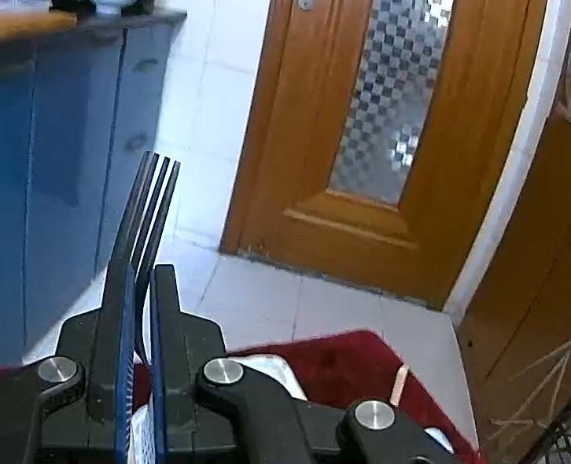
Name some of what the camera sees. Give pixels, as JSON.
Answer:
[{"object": "metal fork", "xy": [150, 211]}]

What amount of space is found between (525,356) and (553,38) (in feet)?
3.09

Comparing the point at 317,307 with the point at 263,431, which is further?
the point at 317,307

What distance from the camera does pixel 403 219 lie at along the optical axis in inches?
63.90

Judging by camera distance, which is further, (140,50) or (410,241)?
(410,241)

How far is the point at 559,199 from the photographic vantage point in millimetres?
1170

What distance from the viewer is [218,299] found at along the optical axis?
150.2cm

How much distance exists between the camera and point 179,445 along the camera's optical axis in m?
0.07

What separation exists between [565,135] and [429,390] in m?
0.81

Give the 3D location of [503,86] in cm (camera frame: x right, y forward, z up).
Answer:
(72.4, 139.3, 41.8)

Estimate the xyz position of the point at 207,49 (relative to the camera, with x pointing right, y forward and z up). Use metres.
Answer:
(-0.232, 1.426, 0.568)

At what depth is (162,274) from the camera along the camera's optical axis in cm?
11.4

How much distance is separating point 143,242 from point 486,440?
1325 millimetres

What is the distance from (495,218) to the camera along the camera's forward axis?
1.55 m

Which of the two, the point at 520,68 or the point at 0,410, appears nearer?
the point at 0,410

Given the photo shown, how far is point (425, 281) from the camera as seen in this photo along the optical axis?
5.619 feet

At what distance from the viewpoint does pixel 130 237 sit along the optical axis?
0.12 meters

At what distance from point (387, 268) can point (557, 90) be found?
0.83 m
